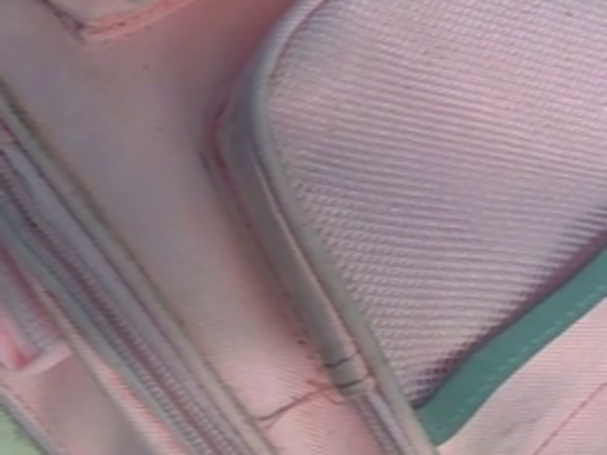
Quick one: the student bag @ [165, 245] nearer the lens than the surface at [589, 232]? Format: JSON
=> {"value": true}
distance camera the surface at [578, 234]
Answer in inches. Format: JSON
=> {"value_in": 8.0}
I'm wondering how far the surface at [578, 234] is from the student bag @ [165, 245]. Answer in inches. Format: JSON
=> {"value_in": 4.0}
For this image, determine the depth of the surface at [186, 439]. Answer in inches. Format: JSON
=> {"value_in": 6.6}
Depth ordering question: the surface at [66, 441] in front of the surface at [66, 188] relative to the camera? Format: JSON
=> {"value": false}
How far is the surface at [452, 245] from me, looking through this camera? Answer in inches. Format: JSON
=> {"value_in": 7.3}
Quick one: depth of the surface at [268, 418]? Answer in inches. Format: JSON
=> {"value_in": 6.7}
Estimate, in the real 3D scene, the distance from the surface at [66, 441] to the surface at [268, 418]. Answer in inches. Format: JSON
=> {"value_in": 2.4}
